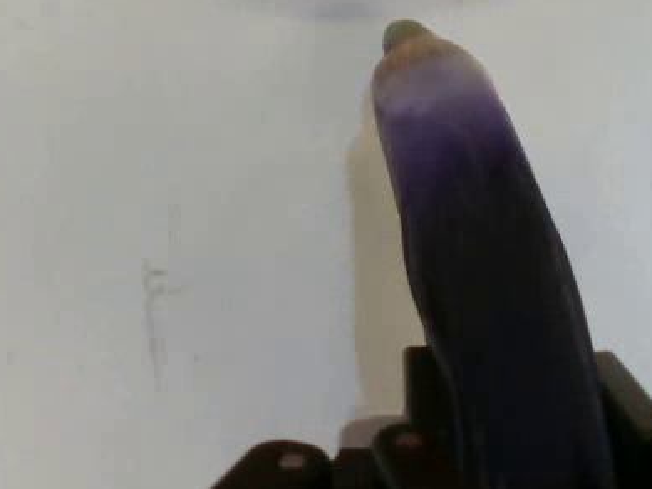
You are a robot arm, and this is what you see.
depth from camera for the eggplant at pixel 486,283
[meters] Approximately 0.175 meters
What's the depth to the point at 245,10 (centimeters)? Approximately 31.8 centimeters
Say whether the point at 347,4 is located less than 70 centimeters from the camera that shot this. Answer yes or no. Yes
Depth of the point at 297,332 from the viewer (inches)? Approximately 11.8 inches
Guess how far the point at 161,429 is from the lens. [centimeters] Approximately 30.5 centimeters
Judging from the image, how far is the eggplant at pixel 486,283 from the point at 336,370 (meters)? Approximately 0.127 meters
